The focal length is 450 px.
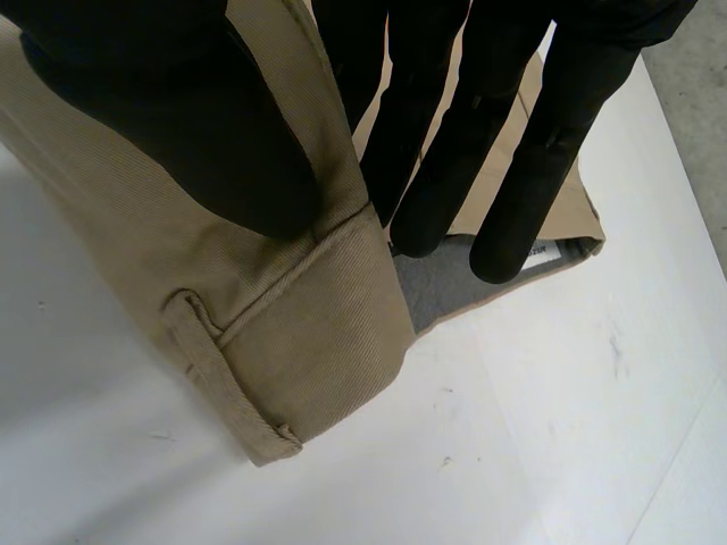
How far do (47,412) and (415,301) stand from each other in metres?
0.159

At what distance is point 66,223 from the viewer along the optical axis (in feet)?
0.474

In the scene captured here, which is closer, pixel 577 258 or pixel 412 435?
pixel 412 435

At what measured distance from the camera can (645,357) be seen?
15.12 inches

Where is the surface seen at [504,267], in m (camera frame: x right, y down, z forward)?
(0.041, 0.000, 0.126)

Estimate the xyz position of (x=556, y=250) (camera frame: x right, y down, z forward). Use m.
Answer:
(0.145, -0.014, 0.329)

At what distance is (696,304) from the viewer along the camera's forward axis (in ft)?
1.640

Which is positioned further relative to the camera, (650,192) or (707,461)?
(650,192)

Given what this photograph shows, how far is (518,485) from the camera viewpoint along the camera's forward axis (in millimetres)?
249

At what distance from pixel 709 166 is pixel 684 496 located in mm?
439

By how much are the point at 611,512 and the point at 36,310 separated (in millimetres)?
348

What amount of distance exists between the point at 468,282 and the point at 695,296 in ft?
1.323

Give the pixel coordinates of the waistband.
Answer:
(307,318)

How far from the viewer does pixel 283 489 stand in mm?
170

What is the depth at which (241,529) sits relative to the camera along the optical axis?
158 mm

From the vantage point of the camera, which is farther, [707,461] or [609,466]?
[707,461]

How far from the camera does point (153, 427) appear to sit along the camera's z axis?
149 millimetres

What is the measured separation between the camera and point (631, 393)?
35.1cm
